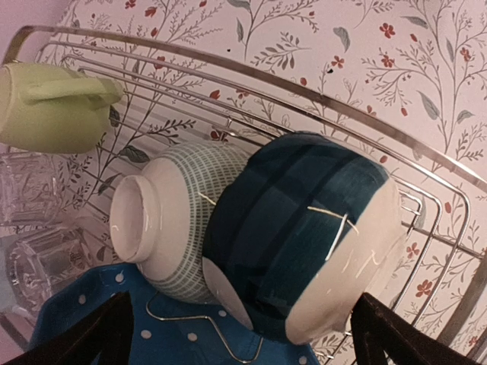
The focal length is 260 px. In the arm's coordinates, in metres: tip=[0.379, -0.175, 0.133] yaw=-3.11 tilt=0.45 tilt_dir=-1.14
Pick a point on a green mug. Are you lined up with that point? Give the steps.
Green mug: pixel (55, 108)
Going straight down, the gripper lands at: (242, 308)
Gap right in the image: about -0.150 m
Gap up in the image: about 0.103 m
Image right, in the arm's axes = (cos(yaw), sin(yaw)) = (cos(-3.11), sin(-3.11)) = (-1.000, -0.032)
Image up, in the arm's axes = (-sin(yaw), cos(yaw)) = (0.032, -1.000)
Move = gap right * image right + gap up * image up = -0.150 * (-1.000, -0.032) + 0.103 * (0.032, -1.000) = (0.153, -0.098) m
Goal = tip + move = (0.379, -0.175) + (0.153, -0.098) = (0.532, -0.273) m
Length of the move = sqrt(0.153^2 + (-0.098)^2) = 0.182 m
Lined up (within 0.02 m)? 0.182 >= 0.02, so no
